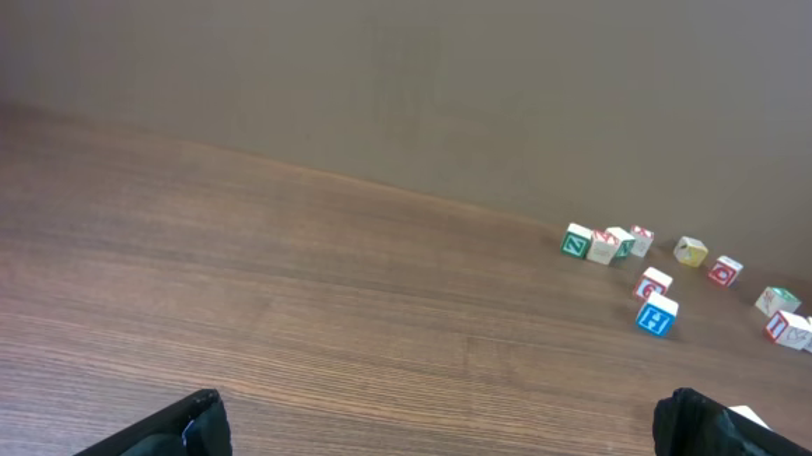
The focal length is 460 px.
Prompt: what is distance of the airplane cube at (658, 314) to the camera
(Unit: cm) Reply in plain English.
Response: It's roughly 45.8 centimetres from the lens.

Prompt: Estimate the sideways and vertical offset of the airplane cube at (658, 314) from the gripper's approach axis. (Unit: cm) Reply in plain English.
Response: It's 21.1 centimetres right and 18.5 centimetres down.

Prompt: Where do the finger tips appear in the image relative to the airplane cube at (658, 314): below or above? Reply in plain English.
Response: The finger tips appear below the airplane cube at (658, 314) in the image.

